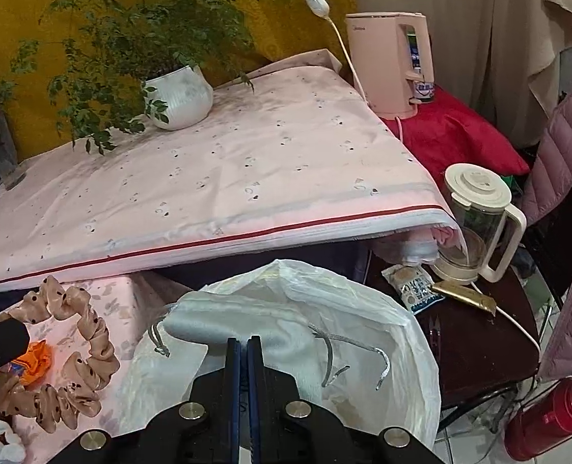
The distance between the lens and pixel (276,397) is 3.3 inches.
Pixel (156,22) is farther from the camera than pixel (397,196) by 6.0 inches.
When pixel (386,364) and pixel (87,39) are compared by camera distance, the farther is pixel (87,39).
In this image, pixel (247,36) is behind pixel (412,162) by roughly 11.6 inches.
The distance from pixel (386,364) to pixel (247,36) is 29.8 inches.
